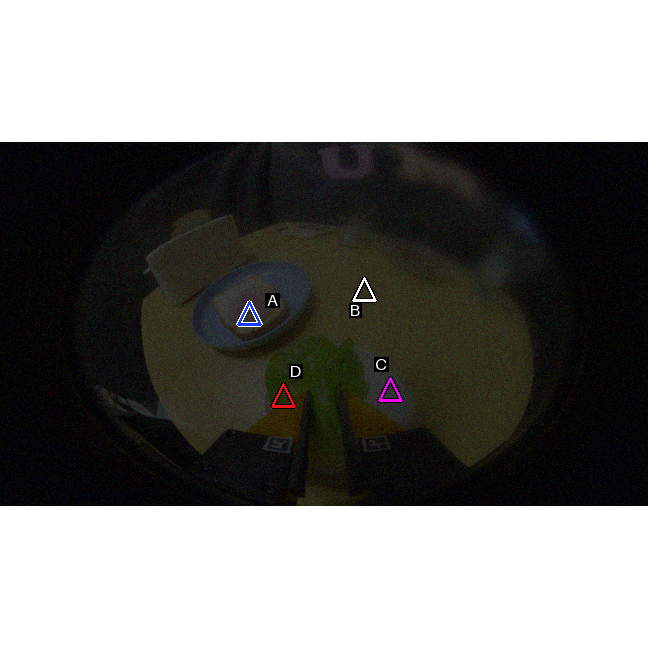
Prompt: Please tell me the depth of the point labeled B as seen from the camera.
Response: The camera is 11.4in from the point labeled B.

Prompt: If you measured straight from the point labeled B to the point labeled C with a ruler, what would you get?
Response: Around 8.0in, point to point.

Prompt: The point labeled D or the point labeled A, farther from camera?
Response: It would be the point labeled A.

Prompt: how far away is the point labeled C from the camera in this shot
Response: It's roughly 6.6in from the lens.

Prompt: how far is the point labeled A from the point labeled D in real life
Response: My estimate is 5.5in.

